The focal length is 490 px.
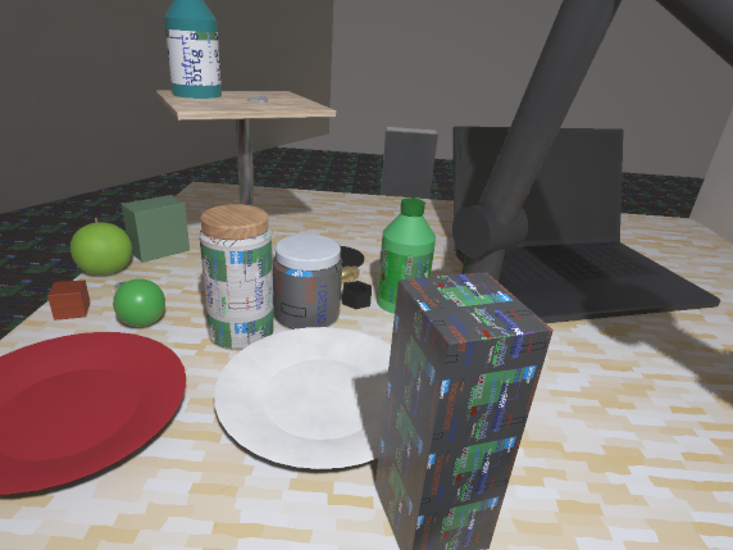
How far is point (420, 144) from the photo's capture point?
88.59 inches

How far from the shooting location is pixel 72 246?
0.651 meters

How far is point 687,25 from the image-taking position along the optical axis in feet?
1.147

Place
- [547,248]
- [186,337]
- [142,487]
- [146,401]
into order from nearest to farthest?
[142,487] < [146,401] < [186,337] < [547,248]

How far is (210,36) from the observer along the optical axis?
0.585m

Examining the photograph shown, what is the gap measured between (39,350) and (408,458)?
0.409 metres

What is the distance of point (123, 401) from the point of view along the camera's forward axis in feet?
1.516

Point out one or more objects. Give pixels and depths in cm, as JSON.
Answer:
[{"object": "bottle", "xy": [404, 251], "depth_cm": 60.6}, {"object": "laptop", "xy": [572, 231], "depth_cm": 87.9}, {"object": "ball", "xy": [139, 303], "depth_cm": 54.9}, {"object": "box", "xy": [454, 412], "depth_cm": 27.9}]

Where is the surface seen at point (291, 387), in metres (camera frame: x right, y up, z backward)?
(-0.076, -0.115, -0.497)

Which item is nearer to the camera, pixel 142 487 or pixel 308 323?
pixel 142 487

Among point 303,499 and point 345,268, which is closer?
point 303,499

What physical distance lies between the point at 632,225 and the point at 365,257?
0.606 meters

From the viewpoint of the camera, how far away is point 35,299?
6.943ft

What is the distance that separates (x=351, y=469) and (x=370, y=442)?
0.091 feet

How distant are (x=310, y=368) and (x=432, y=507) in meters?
0.241

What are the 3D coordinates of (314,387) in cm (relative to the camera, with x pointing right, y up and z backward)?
(-5.3, -11.5, -50.0)

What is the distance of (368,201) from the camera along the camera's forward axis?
41.37 inches

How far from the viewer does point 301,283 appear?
1.844 ft
